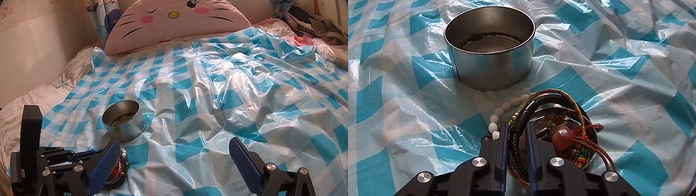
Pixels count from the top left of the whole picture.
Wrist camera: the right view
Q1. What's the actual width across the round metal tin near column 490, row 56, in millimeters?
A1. 82 mm.

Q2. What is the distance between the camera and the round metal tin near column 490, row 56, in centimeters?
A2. 15.4 cm.

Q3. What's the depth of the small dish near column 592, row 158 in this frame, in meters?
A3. 0.118 m.

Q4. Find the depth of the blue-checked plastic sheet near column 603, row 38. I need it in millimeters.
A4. 227 mm.

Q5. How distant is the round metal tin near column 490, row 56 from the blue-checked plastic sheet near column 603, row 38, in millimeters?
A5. 169 mm.

